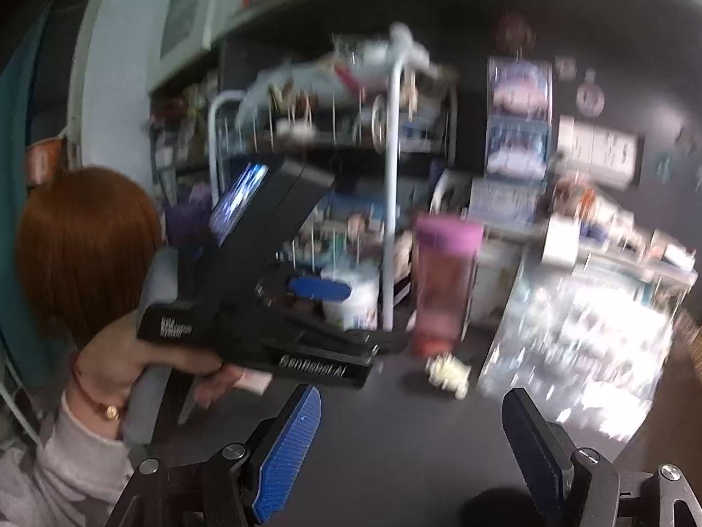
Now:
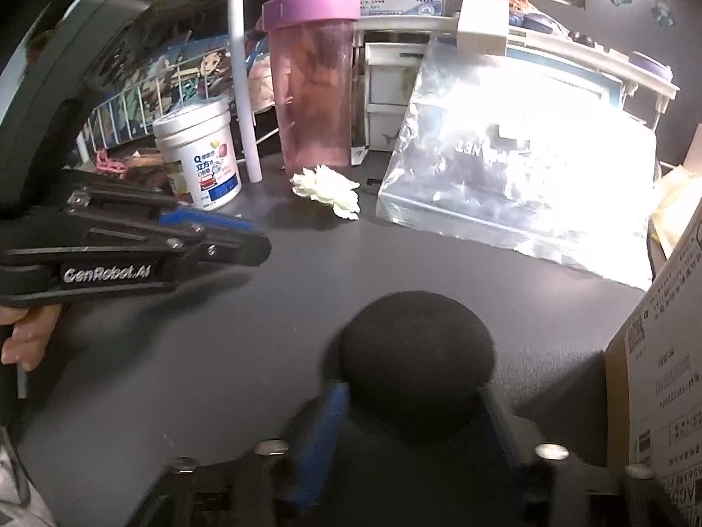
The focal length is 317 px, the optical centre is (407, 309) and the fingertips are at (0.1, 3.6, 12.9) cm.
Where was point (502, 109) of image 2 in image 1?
[565, 313]
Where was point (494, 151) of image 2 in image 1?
[555, 346]
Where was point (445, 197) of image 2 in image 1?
[520, 378]
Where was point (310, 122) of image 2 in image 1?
[438, 315]
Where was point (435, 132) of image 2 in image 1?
[520, 331]
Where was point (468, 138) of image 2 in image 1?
[540, 336]
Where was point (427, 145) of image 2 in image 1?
[513, 341]
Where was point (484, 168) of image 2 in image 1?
[547, 359]
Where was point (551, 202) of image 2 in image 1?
[588, 383]
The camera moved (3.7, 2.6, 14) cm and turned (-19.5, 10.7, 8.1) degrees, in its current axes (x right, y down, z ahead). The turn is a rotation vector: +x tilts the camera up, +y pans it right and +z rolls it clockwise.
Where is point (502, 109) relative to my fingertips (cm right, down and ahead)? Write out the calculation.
Same point in image 1: (565, 313)
Lens distortion: too large to triangulate
Depth by eye ≈ 20.8 cm
Right of the camera ≈ 7.7 cm
Down from the camera ≈ -15.9 cm
From the fingertips = (right, down, depth) - fingertips = (7.7, -15.9, 20.8) - (0.1, 3.6, 12.9) = (7.6, -19.5, 7.9) cm
Between the fingers? no
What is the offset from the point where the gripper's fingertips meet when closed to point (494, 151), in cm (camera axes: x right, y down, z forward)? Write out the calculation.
Same point in image 1: (555, 346)
Lens distortion: too large to triangulate
Depth by eye ≈ 21.2 cm
Right of the camera ≈ 6.6 cm
Down from the camera ≈ -11.9 cm
From the fingertips = (right, down, depth) - fingertips = (6.6, -11.9, 21.2) - (0.1, 3.6, 12.9) = (6.5, -15.5, 8.3) cm
Between the fingers? no
